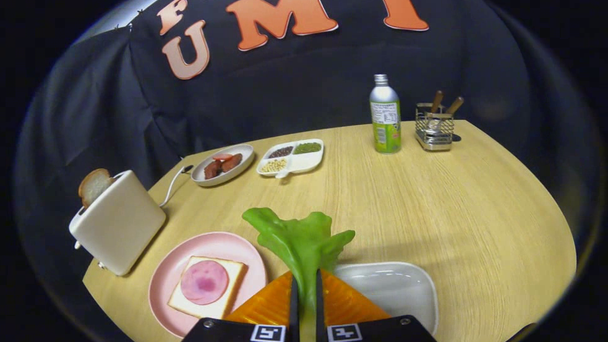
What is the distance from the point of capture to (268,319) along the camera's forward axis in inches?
2.75

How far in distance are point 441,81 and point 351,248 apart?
685 millimetres

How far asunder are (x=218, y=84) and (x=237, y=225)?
71.2 cm

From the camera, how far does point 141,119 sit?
0.834m

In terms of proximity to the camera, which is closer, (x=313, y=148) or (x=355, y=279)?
(x=355, y=279)

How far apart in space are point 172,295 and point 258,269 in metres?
0.141

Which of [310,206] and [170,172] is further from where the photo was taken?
[170,172]

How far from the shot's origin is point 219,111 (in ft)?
2.716

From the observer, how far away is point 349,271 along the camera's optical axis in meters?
0.185

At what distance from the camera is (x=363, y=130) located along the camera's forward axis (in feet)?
1.772

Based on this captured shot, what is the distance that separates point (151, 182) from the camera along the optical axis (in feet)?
2.913

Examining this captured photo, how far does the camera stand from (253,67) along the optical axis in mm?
651

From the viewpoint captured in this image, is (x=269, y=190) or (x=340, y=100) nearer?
(x=269, y=190)

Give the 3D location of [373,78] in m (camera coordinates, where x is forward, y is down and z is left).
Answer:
(0.577, -0.352, -0.224)

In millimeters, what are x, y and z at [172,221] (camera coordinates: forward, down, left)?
(397, 129, 315)

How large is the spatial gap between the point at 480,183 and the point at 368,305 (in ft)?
1.111

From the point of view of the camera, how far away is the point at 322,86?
640mm

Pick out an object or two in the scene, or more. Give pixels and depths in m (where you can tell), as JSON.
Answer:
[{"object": "pink plate", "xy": [216, 246], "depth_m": 0.274}, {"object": "wooden table", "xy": [463, 206], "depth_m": 0.236}, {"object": "white tray", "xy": [401, 286], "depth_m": 0.154}, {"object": "bread slice", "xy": [93, 185]}, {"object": "white toaster", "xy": [120, 224]}, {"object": "ham slice", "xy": [204, 281], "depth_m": 0.198}]
